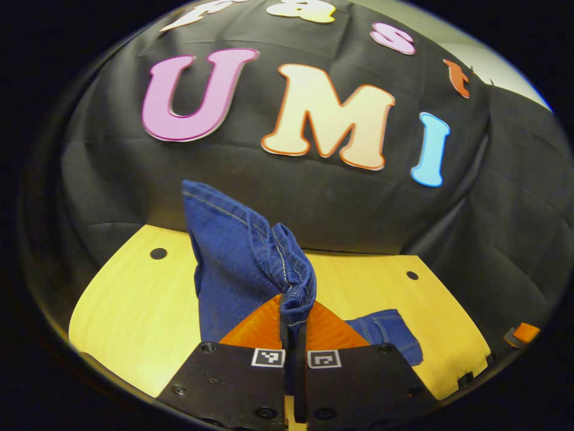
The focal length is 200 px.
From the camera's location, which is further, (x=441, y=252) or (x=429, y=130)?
(x=441, y=252)

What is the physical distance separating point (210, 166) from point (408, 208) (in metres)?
0.585

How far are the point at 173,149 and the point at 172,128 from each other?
0.066 metres

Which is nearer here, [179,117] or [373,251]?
[179,117]

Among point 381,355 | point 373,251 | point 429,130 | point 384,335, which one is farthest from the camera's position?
point 373,251

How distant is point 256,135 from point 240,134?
4.0cm

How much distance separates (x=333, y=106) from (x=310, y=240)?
0.411 meters

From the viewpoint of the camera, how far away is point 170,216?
0.512 meters

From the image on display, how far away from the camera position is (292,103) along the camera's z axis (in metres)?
0.371

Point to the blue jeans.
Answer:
(241,258)

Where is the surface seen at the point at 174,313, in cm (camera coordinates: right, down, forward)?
(-23.1, 22.1, 29.1)

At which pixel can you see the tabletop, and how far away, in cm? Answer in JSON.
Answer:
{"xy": [159, 253], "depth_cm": 44.4}

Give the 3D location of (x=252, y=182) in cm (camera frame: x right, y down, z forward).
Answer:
(-8.7, -9.3, 46.1)

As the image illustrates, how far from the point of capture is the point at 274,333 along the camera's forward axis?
0.084 metres

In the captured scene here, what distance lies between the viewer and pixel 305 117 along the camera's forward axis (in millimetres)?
387

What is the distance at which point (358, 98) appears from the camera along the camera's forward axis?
355 millimetres

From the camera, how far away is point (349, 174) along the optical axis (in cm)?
45.1

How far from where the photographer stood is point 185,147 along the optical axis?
0.407m

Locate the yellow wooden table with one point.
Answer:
[131, 304]

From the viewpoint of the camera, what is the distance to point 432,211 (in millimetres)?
521
